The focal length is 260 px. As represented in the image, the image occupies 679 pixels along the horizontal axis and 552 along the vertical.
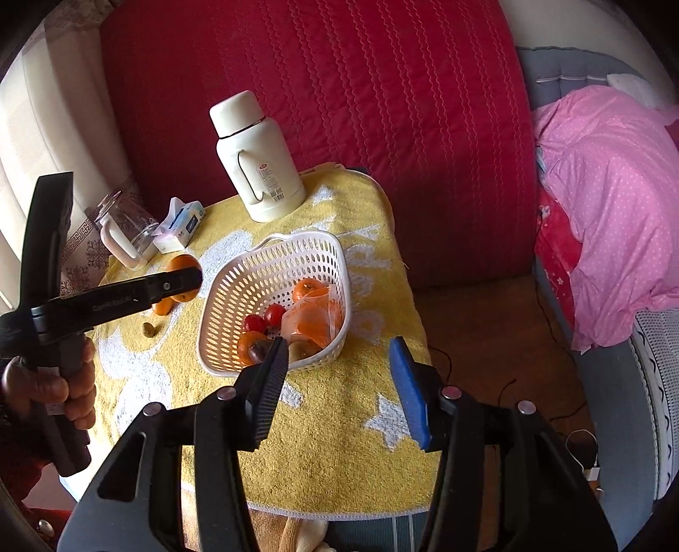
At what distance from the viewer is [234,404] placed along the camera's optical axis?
0.076 meters

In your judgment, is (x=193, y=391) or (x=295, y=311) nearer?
(x=295, y=311)

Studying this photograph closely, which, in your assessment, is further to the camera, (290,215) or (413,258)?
(413,258)

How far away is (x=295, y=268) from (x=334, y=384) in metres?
0.150

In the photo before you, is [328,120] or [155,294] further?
[328,120]

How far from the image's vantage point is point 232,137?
1.189ft

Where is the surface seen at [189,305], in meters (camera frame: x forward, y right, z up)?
(0.386, -0.245, -0.046)

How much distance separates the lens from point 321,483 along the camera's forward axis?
18.1 centimetres

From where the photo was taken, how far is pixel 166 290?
15.8 cm

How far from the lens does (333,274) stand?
0.310 metres

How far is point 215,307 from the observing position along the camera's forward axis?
282 mm

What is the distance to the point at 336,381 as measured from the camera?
0.819ft

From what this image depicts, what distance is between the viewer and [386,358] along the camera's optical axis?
0.255 m

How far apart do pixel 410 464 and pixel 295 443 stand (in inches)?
4.31

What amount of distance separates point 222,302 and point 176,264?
4.31 inches

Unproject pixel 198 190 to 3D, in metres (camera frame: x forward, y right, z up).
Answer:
(0.981, -0.602, 0.384)

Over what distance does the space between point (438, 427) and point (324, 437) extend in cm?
18.1

